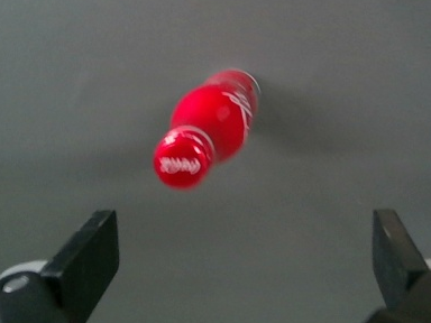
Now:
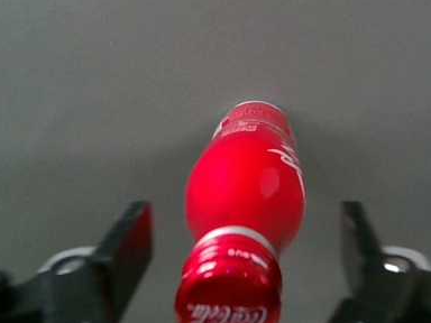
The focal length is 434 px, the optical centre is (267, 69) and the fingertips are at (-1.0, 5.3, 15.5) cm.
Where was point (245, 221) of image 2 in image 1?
[196, 127]
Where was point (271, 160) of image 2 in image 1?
[225, 101]
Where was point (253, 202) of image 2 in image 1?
[209, 119]
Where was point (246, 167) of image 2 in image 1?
[209, 101]
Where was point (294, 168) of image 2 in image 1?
[239, 106]
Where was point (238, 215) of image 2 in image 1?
[193, 124]
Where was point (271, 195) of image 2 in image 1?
[222, 120]
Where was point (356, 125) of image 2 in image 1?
[308, 88]
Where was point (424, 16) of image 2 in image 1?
[354, 4]
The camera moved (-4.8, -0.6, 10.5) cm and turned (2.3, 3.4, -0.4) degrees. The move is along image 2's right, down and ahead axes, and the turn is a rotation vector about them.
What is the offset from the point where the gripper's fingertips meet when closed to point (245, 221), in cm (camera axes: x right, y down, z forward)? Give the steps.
Match in image 1: (196, 127)
Lens distortion: small
With the camera's turn undone = (196, 127) rotated by (-2.3, -3.4, 0.4) degrees = (168, 145)
Shift in x = 168 − 245 = -77 px
Pixels from centre = 168 − 267 = -99 px
Depth = (focal length × move right − pixels from centre × move ahead) ÷ shift = (434 × (-4.8) − (-99) × 10.5) ÷ (-77) = (-2083.2 − (-1039.5)) ÷ (-77) = -1043.7 ÷ (-77) = 13.6 cm
Right of the camera = (x − centre x) × depth ÷ focal length = (245 − 267) × 13.6 ÷ 434 = -0.7 cm
Down from the camera = (y − centre y) × depth ÷ focal length = (221 − 69) × 13.6 ÷ 434 = 4.8 cm
From the fingertips = (right, down, depth) − fingertips = (-0.7, 4.8, 13.6) − (-1.0, 5.3, 15.5) = (0.3, -0.5, -1.9) cm
Between the fingers? yes
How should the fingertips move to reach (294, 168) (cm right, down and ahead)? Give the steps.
Match in image 1: (239, 106)
Lens distortion: small
With the camera's turn undone = (239, 106) rotated by (-2.3, -3.4, 0.4) degrees = (213, 124)
Shift in x = 213 − 294 = -81 px
Pixels from centre = 213 − 267 = -54 px
Depth = (focal length × move right − pixels from centre × move ahead) ÷ shift = (434 × (-4.8) − (-54) × 10.5) ÷ (-81) = (-2083.2 − (-567)) ÷ (-81) = -1516.2 ÷ (-81) = 18.7 cm
Right of the camera = (x − centre x) × depth ÷ focal length = (294 − 267) × 18.7 ÷ 434 = 1.2 cm
Down from the camera = (y − centre y) × depth ÷ focal length = (168 − 69) × 18.7 ÷ 434 = 4.3 cm
From the fingertips = (right, down, depth) − fingertips = (1.2, 4.3, 18.7) − (-1.0, 5.3, 15.5) = (2.2, -1.0, 3.2) cm
Between the fingers? no
